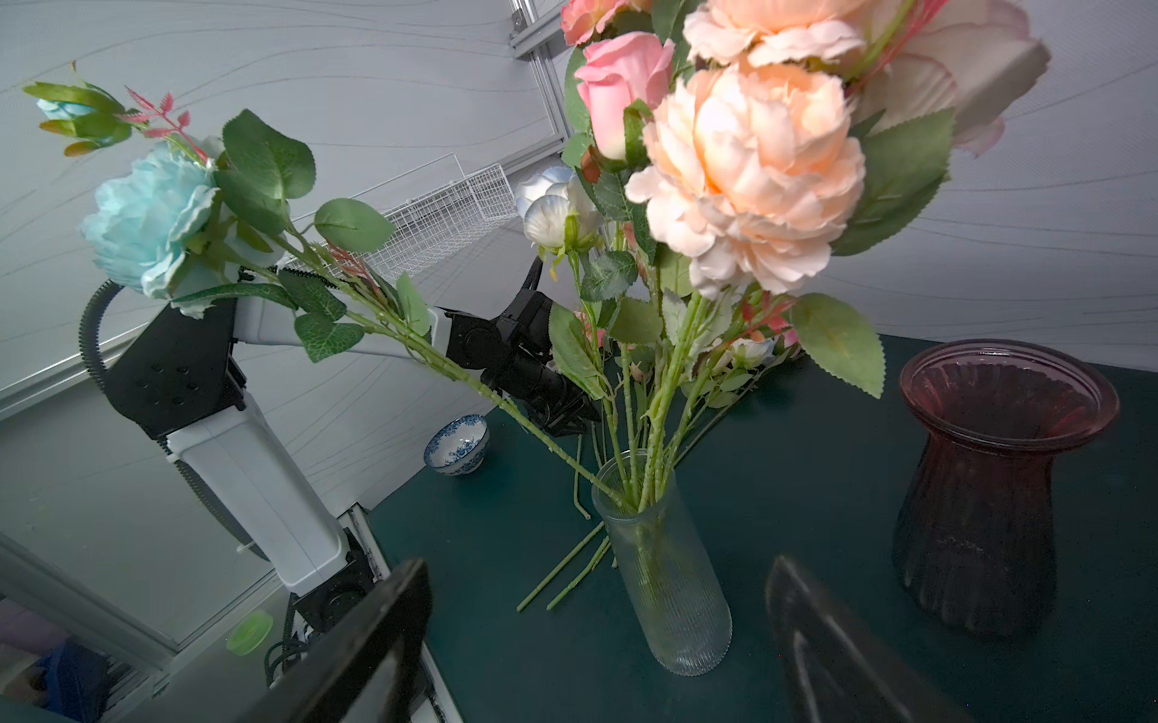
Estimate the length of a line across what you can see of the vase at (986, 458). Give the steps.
Actual size ≈ 21.9 cm
Edges: (934, 614), (1026, 343)
Size in pixels = √((1026 − 934)² + (614 − 343)²) = 286 px
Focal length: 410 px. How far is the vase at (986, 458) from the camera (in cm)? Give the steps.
Distance = focal length × actual size ÷ size in pixels = 410 × 21.9 ÷ 286 = 31.4 cm
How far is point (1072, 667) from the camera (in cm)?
30.5
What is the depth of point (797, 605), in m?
0.086
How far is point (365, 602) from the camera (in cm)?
8.6
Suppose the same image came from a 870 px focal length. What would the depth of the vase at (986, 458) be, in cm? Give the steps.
Distance = focal length × actual size ÷ size in pixels = 870 × 21.9 ÷ 286 = 66.6 cm
